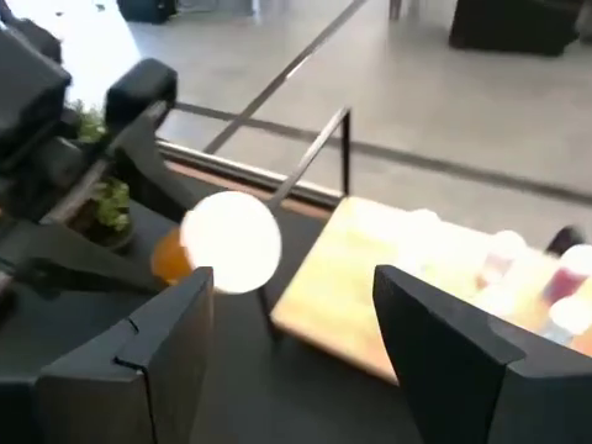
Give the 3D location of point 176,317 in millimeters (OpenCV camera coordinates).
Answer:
(-23, 18, 75)

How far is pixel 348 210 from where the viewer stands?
519 millimetres

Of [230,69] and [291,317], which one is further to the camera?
[230,69]

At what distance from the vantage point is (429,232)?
0.42m

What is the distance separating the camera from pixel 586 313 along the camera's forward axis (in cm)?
33.9

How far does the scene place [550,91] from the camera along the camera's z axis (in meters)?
2.12

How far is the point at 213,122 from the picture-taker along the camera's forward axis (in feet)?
7.34

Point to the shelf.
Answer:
(368,290)

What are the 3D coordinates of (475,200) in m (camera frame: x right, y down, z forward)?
(0.724, -0.087, 1.681)

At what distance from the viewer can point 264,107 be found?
2.29 meters

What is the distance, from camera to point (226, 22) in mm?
3147

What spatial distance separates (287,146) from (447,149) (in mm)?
747

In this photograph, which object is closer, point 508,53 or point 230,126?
point 230,126

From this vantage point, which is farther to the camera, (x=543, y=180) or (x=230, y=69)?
(x=230, y=69)

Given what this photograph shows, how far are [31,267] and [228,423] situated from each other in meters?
0.29

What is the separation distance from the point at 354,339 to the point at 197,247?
0.28 meters

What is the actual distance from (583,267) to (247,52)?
108.56 inches

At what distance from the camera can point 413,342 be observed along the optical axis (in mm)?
87
